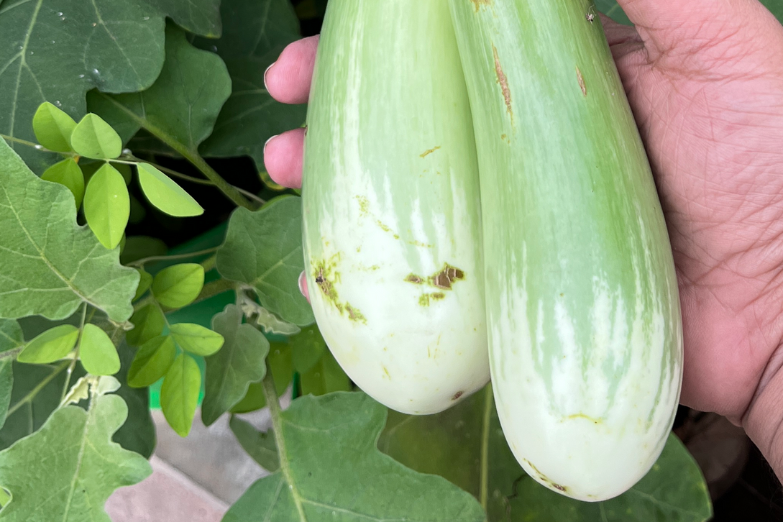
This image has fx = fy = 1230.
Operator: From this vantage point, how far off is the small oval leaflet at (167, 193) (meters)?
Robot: 0.316
